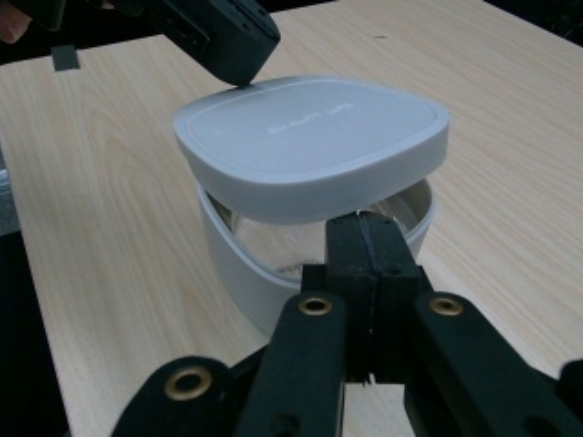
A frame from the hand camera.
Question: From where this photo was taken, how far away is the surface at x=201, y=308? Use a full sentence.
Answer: The surface at x=201, y=308 lies at roughly 22 cm from the camera.

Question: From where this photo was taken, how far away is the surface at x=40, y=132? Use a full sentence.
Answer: The surface at x=40, y=132 lies at roughly 32 cm from the camera.

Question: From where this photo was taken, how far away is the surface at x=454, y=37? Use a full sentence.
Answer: The surface at x=454, y=37 lies at roughly 45 cm from the camera.

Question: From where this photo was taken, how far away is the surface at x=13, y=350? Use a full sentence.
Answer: The surface at x=13, y=350 lies at roughly 29 cm from the camera.

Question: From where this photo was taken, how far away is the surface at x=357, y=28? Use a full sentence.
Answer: The surface at x=357, y=28 lies at roughly 46 cm from the camera.

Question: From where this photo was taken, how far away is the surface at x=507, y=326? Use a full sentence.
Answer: The surface at x=507, y=326 lies at roughly 21 cm from the camera.

